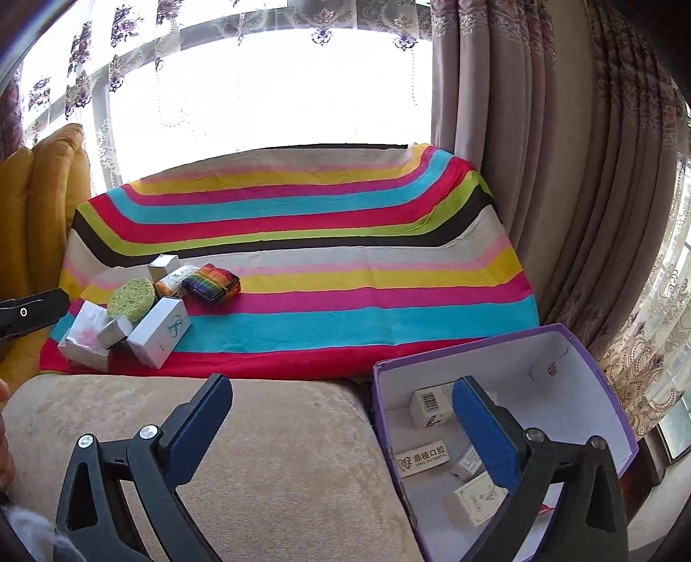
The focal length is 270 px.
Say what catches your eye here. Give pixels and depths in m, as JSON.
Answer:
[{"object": "beige sofa cushion", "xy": [281, 454], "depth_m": 0.149}, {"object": "purple box", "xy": [475, 346], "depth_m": 0.281}]

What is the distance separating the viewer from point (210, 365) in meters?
0.258

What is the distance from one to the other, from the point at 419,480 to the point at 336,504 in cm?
19.0

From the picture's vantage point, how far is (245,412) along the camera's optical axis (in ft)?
0.597

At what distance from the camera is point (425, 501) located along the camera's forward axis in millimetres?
228

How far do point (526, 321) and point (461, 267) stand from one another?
14.6 cm

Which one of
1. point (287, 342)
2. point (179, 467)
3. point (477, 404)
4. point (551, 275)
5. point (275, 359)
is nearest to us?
point (179, 467)

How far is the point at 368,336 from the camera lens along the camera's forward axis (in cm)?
29.7

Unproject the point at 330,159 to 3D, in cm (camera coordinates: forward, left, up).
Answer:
(64.4, 2.6, 37.4)

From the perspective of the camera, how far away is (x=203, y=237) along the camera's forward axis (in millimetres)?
524

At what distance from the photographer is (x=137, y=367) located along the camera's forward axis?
0.247m

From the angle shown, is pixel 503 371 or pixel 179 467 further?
pixel 503 371

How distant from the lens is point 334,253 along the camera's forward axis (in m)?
0.449

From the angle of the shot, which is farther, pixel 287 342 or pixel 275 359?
pixel 287 342

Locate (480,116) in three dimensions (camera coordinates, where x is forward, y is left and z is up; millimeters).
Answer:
(378, -276, 359)

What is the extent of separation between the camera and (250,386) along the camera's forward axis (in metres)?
0.216

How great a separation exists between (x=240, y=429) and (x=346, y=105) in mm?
741

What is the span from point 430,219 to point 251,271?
36.0 cm
